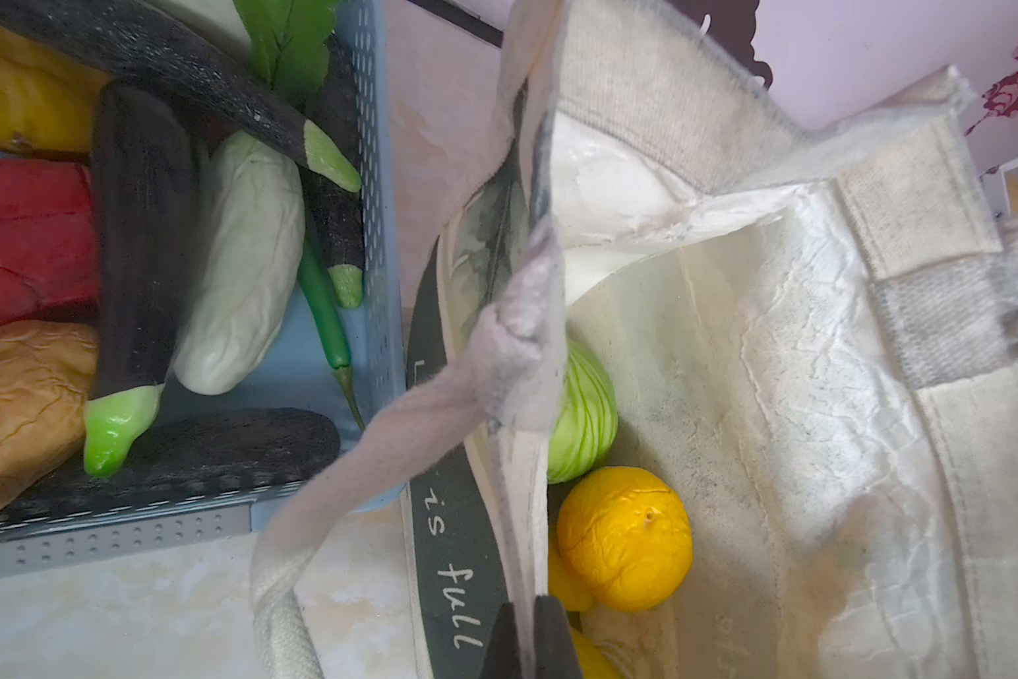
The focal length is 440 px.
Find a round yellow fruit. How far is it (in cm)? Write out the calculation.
Location: (624, 537)
Opposite edges: (580, 579), (675, 492)
Span in pixels = sqrt((675 - 580)**2 + (579 - 492)**2) = 129 px
Actual span ~ 6.6 cm
Depth = focal length * actual span / span in pixels = 440 * 6.6 / 129 = 22.5 cm
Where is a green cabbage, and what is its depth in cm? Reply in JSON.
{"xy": [589, 430], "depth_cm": 24.7}
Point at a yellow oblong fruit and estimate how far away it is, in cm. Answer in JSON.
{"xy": [18, 92], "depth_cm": 19.2}
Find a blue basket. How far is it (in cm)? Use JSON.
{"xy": [44, 540], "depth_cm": 15.4}
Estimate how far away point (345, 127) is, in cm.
26.6
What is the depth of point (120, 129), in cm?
18.6
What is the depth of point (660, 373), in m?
0.24
